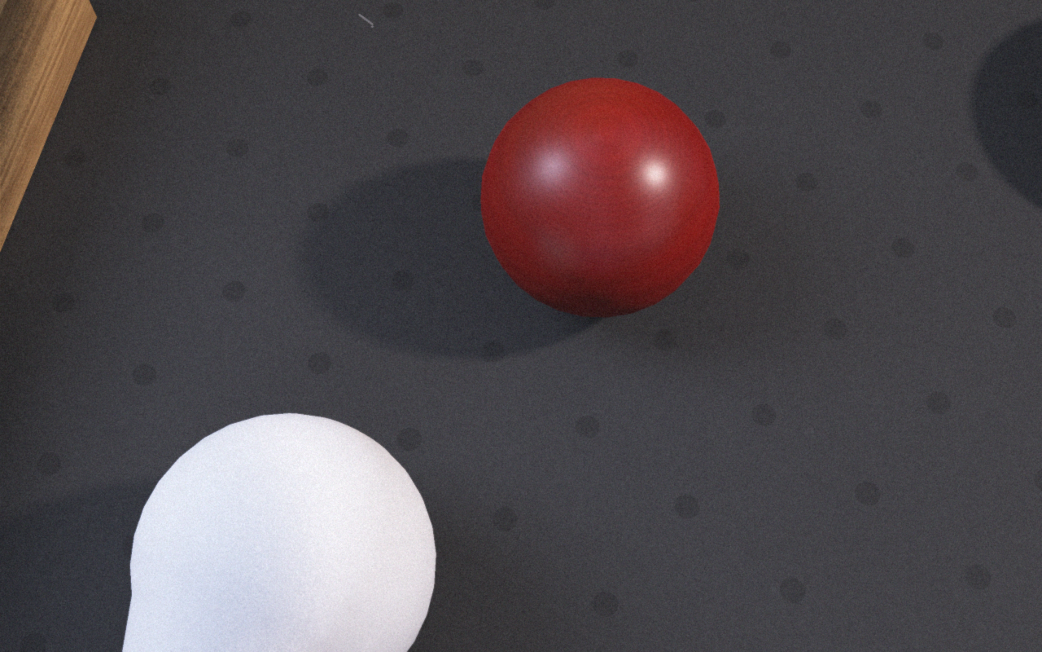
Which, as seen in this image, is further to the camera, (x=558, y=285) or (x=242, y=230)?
(x=242, y=230)

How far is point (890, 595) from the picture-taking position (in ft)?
0.73

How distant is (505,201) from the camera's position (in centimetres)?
21.8

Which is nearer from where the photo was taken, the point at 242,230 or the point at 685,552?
the point at 685,552

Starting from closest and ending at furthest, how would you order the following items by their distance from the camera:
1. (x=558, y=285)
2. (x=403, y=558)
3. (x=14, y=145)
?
(x=403, y=558) < (x=558, y=285) < (x=14, y=145)

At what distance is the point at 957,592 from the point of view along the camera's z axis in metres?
0.22

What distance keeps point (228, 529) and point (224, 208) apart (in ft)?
0.31

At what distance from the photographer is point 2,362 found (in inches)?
9.48

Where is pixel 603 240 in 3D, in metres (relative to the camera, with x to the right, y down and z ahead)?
(0.014, -0.014, 0.212)

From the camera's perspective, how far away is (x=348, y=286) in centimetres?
24.8

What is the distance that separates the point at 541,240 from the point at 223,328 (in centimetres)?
6.8

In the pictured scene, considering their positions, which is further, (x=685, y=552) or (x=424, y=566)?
(x=685, y=552)

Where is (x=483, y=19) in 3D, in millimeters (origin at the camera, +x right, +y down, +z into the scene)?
(-8, -66, 275)

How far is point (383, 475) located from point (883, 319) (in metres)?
0.11

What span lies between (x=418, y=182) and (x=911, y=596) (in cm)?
12.1

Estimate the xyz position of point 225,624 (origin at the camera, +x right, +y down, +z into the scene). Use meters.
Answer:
(-0.041, 0.042, 0.178)

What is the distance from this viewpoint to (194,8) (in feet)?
0.91

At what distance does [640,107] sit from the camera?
21.6 cm

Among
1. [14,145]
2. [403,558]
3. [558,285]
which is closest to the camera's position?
[403,558]

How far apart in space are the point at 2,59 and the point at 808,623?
0.18 m

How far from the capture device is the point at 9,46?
24.0 centimetres

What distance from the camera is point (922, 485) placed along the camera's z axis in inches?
9.09

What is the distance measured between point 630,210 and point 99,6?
0.447 feet
